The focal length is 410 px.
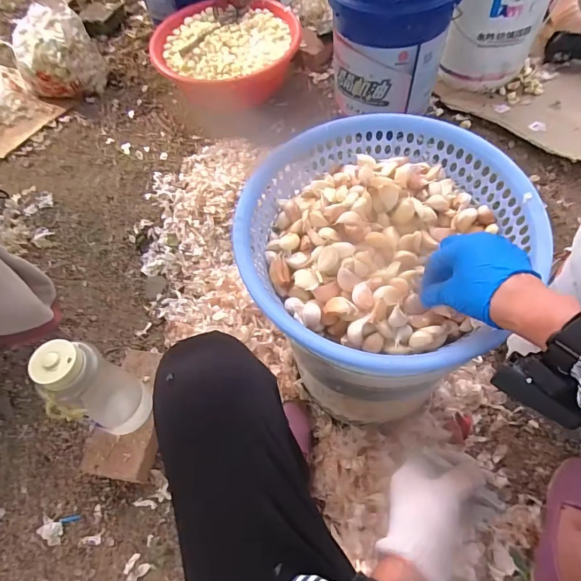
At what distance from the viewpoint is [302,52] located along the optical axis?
54.07 inches

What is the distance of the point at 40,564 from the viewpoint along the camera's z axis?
67.9cm

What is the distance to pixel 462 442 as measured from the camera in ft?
2.300

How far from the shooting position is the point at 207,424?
0.344m

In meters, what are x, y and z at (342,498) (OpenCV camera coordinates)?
(0.086, 0.343, 0.657)

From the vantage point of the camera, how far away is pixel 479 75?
1227 millimetres

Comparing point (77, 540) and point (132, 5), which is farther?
point (132, 5)

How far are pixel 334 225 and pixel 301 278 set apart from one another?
7.6 centimetres

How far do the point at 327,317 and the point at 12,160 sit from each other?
126.0 cm

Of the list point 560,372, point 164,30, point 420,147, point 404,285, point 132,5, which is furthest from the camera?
point 132,5

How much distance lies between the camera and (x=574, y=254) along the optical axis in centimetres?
55.2

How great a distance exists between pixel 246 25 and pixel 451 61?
0.641 meters

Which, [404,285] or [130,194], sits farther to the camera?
[130,194]

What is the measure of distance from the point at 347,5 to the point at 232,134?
0.474 metres

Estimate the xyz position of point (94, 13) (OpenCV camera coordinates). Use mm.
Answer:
(-761, -1077, 1638)

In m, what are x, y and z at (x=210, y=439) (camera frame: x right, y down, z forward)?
(-0.068, 0.127, 0.344)

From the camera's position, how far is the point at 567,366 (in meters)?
0.310

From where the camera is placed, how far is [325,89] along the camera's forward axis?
4.396ft

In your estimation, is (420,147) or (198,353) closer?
(198,353)

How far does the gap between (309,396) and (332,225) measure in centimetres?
38.1

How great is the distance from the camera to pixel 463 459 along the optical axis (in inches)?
16.15

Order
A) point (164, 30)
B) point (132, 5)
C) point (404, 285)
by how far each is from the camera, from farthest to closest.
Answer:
1. point (132, 5)
2. point (164, 30)
3. point (404, 285)

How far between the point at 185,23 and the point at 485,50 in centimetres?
91.7
